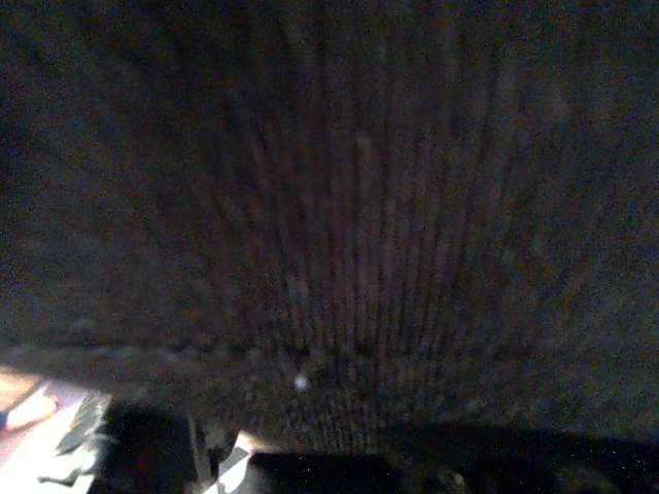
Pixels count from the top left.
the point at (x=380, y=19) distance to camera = 3.2 centimeters.
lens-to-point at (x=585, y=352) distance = 5.8 centimeters.
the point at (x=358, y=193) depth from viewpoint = 4.2 centimeters.
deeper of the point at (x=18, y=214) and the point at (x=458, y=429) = The point at (x=458, y=429).
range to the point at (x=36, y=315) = 6.3 centimeters.
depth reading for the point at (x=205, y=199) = 4.4 centimeters.
